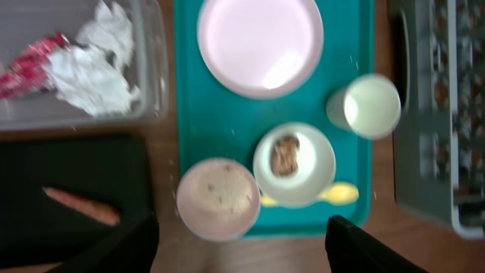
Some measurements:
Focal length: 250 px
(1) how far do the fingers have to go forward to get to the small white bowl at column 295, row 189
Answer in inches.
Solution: Roughly 10 inches.
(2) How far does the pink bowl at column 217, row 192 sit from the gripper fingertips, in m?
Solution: Estimated at 0.30 meters.
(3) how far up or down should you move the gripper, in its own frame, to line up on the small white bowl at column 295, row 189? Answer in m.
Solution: Go 0.17 meters down.
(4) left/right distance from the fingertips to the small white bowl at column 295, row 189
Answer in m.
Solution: Just about 0.08 meters to the right.
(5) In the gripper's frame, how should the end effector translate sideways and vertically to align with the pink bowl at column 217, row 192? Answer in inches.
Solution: Move 2 inches to the left and 7 inches down.
